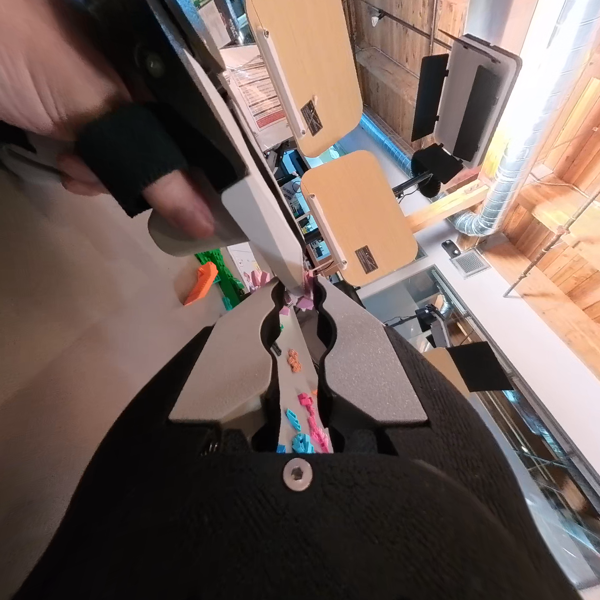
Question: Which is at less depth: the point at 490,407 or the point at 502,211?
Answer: point at 502,211

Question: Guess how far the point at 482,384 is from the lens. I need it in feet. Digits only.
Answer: 4.7

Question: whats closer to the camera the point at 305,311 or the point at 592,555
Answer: point at 305,311

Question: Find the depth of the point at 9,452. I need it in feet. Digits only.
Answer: 0.3

